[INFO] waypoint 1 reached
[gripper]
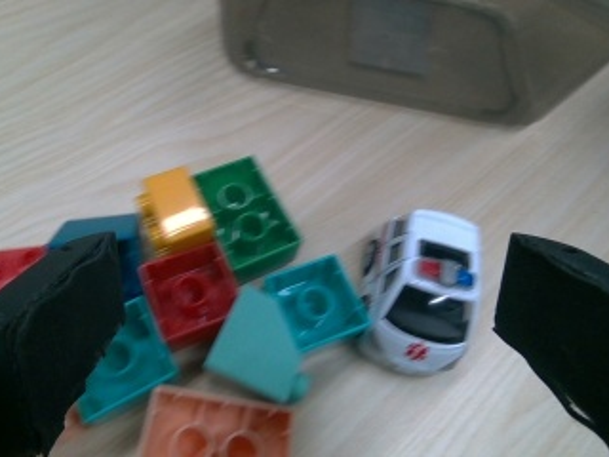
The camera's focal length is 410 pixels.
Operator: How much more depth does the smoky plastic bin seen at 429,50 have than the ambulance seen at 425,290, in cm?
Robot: 5.6 cm
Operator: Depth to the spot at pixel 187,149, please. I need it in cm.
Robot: 21.1 cm
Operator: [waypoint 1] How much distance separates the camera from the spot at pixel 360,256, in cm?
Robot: 20.0 cm
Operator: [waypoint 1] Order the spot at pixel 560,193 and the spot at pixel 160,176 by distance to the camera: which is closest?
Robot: the spot at pixel 160,176
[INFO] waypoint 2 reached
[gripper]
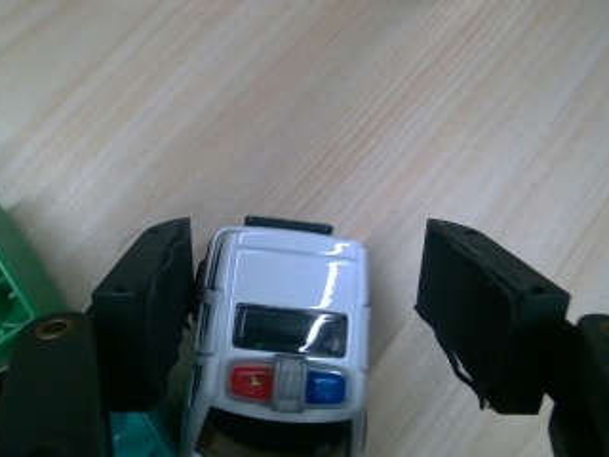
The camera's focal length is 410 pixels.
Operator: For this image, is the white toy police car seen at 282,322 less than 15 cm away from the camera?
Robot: yes
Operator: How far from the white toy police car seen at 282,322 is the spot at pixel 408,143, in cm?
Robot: 8.0 cm
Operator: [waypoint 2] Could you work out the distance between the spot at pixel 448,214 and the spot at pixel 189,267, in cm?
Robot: 8.0 cm
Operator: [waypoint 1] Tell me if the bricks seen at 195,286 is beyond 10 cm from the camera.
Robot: yes
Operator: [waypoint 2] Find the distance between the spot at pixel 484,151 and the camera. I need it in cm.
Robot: 13.6 cm
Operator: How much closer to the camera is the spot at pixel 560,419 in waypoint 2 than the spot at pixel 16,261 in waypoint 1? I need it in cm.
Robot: 8.2 cm
